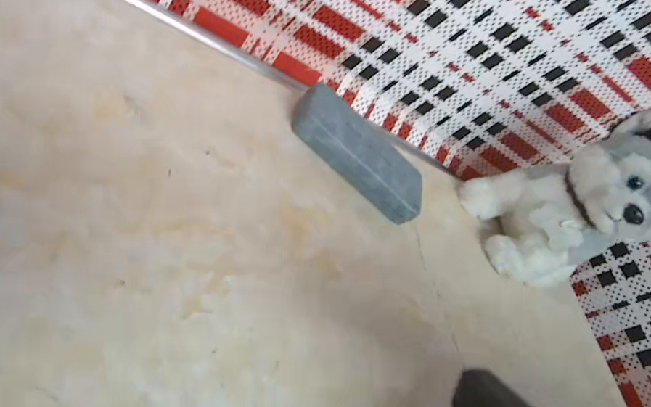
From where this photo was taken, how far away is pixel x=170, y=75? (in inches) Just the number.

16.6

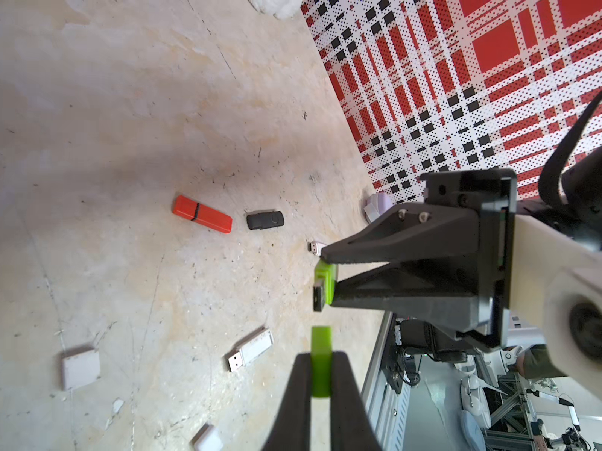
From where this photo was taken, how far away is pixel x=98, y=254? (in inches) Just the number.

7.5

